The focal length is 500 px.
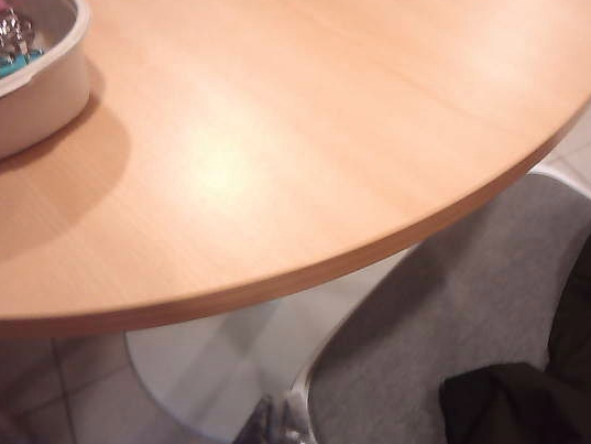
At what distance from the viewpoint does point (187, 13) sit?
0.33 meters

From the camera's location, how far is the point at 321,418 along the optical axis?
1.422 ft

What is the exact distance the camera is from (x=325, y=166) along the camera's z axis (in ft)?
0.85

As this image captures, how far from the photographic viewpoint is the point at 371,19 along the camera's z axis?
323 millimetres

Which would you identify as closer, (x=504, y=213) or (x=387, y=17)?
(x=387, y=17)

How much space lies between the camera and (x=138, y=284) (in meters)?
0.23

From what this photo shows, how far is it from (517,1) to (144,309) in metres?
0.30

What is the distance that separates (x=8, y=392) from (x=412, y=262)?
2.453ft

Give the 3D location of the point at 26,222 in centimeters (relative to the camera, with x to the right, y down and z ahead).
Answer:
(-12.8, 0.0, 24.8)

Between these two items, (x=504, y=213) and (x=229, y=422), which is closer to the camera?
(x=504, y=213)

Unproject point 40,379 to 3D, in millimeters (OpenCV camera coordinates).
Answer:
(-441, 272, 899)

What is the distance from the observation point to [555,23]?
312mm

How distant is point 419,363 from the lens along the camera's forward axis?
0.48 metres

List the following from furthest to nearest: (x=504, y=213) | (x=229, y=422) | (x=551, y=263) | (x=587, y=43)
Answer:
1. (x=229, y=422)
2. (x=504, y=213)
3. (x=551, y=263)
4. (x=587, y=43)

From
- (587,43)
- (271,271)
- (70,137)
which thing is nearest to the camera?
(271,271)

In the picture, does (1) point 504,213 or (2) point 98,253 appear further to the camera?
(1) point 504,213

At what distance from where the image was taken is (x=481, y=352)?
0.49 metres

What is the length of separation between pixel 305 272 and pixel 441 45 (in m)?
0.17

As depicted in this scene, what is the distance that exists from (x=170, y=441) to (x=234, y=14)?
71.8 cm

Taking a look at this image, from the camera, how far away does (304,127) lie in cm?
27.4

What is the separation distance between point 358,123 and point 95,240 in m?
0.15

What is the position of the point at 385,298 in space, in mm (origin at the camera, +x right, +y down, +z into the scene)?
(93, 78, 514)

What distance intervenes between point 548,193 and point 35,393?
86.5cm
